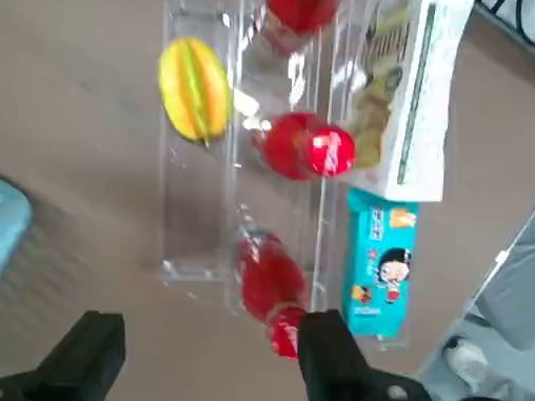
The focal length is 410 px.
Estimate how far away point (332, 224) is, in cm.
50.2
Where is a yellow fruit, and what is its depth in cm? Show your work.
Pixel: (191, 74)
Edge pixels: (184, 37), (206, 143)
Size in pixels = sqrt((206 - 184)^2 + (143 - 37)^2) = 108 px
Real size ≈ 10.9 cm
Depth = focal length * real size / size in pixels = 410 * 10.9 / 108 = 41.4 cm
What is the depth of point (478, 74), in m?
0.49
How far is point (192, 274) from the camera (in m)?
0.49
